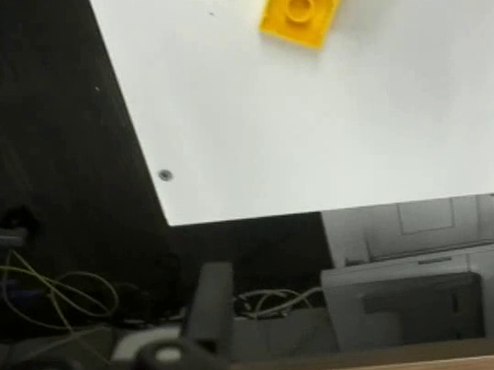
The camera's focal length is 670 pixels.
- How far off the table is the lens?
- Approximately 32.8 centimeters
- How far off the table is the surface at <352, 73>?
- Approximately 0.0 centimeters
